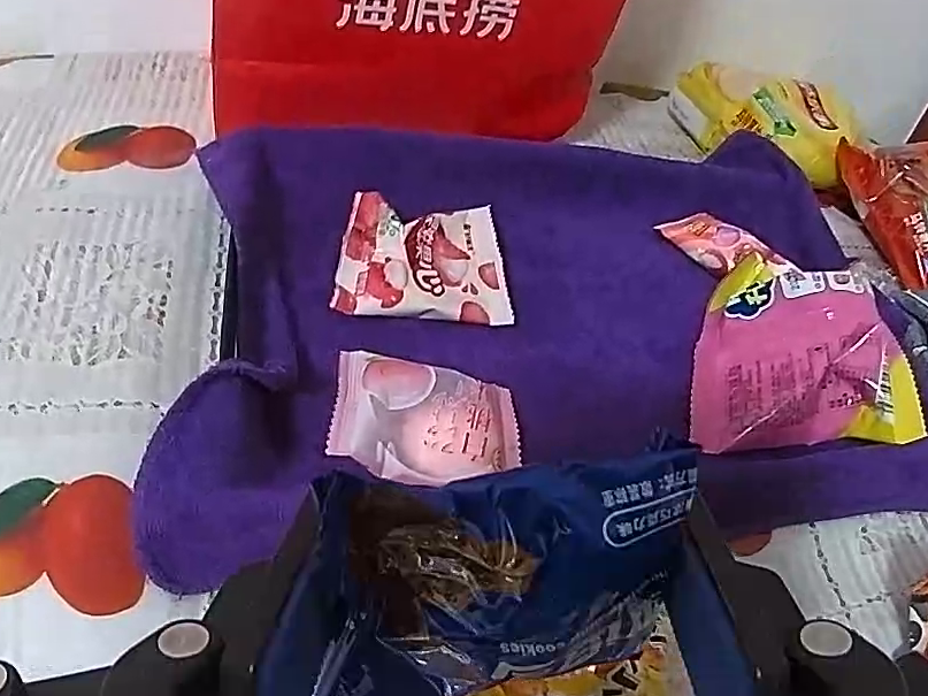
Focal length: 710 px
How far does the red-and-white candy packet located at x=434, y=264 extend at its longest? A rough figure will do.

about 7 centimeters

Can you tell how far the yellow packet located at x=715, y=102 is from the camera? A rough figure will do.

about 47 centimeters

